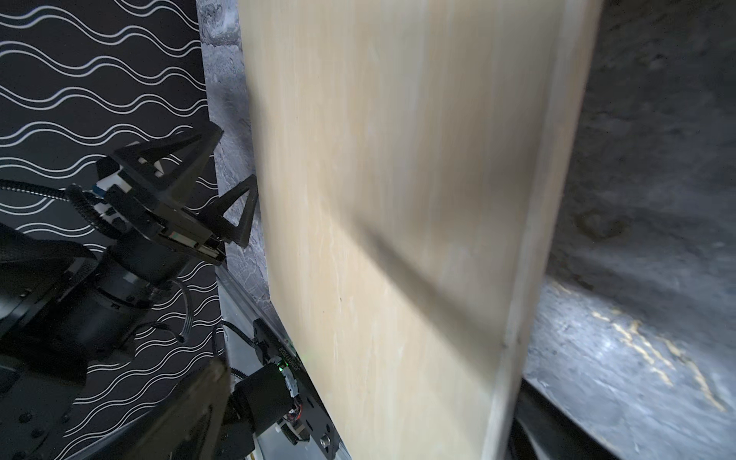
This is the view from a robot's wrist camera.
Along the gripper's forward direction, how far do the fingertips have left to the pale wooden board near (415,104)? 29 mm.
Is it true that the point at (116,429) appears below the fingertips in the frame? Yes.
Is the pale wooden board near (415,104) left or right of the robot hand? Right.
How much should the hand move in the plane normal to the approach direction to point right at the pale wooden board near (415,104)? Right by 18 mm, then up by 83 mm.
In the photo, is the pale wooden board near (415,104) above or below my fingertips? Above.
